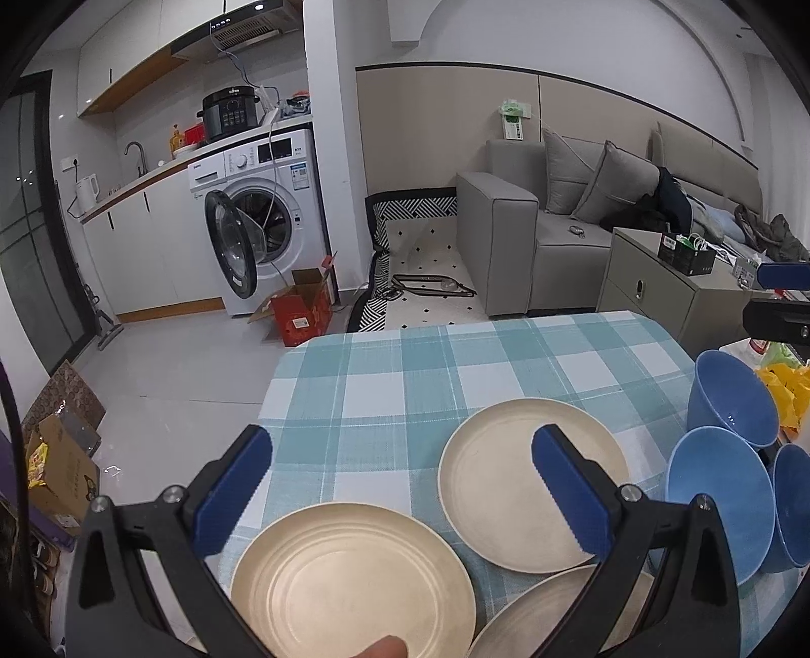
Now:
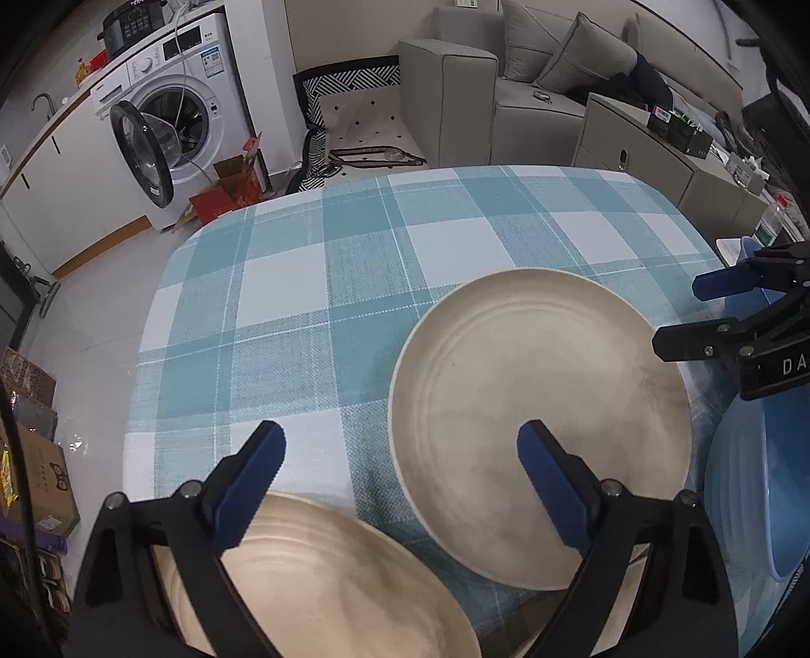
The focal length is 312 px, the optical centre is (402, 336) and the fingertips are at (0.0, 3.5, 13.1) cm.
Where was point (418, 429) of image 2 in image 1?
[454, 484]
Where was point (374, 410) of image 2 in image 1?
[429, 473]
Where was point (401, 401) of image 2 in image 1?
[446, 469]
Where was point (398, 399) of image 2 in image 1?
[444, 467]
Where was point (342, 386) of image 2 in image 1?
[411, 459]
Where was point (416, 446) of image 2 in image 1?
[452, 492]
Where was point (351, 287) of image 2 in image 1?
[419, 403]
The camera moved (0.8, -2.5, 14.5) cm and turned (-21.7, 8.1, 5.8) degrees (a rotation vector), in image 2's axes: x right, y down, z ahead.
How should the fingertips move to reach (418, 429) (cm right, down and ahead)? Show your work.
Match in image 1: (454, 484)
Lens distortion: too large to triangulate
Depth by eye: about 16.4 cm
Right of the camera = (x - centre x) * depth / focal length = (418 - 402) * 16.4 / 312 = 0.8 cm
Down from the camera = (y - centre y) * depth / focal length = (429 - 336) * 16.4 / 312 = 4.9 cm
Offset = (right, down, depth) - fingertips = (0.8, 4.9, 16.4) - (0.0, 3.5, 13.1) = (0.8, 1.4, 3.3) cm
Between the fingers? no
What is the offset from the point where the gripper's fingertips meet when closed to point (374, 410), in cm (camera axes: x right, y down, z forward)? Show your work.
Match in image 1: (429, 473)
Lens distortion: too large to triangulate
Depth by eye: about 18.0 cm
Right of the camera = (x - centre x) * depth / focal length = (374 - 402) * 18.0 / 312 = -1.6 cm
Down from the camera = (y - centre y) * depth / focal length = (410 - 336) * 18.0 / 312 = 4.3 cm
Offset = (right, down, depth) - fingertips = (-1.6, 4.3, 18.0) - (0.0, 3.5, 13.1) = (-1.6, 0.8, 4.9) cm
Between the fingers? no
